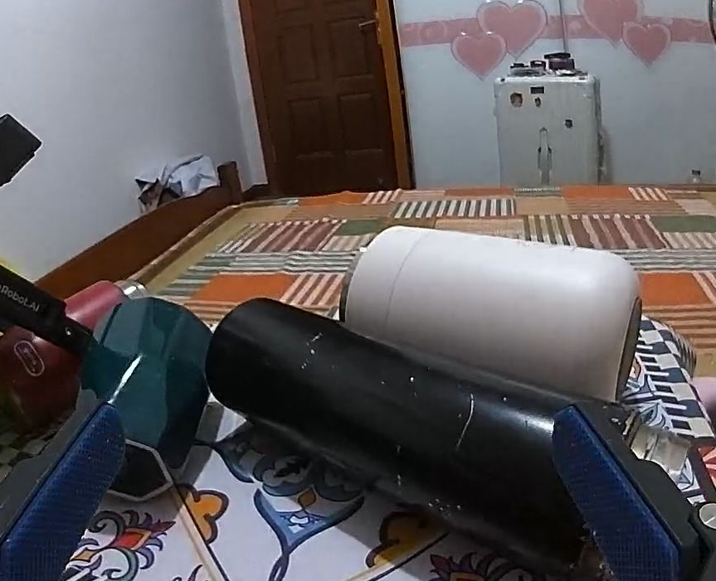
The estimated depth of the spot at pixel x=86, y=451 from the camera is 0.09 meters.
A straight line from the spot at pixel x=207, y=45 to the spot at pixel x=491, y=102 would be 1.56 meters long.
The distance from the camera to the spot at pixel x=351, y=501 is 0.21 meters.
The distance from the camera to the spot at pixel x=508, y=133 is 1.70 meters.
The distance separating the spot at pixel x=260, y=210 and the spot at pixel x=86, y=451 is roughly 1.36 meters.
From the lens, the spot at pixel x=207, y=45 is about 2.47 meters away.
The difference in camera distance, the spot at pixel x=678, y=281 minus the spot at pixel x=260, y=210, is -0.68 meters.
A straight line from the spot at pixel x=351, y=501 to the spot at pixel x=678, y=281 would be 0.75 meters long.
